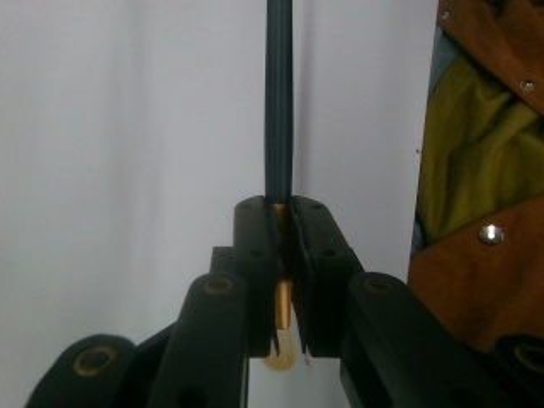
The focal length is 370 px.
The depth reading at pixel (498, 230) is 26.8 cm.
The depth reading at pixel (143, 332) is 18.4 cm.
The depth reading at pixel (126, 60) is 19.7 cm.
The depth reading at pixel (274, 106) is 9.0 cm.
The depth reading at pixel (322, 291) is 7.1 cm.
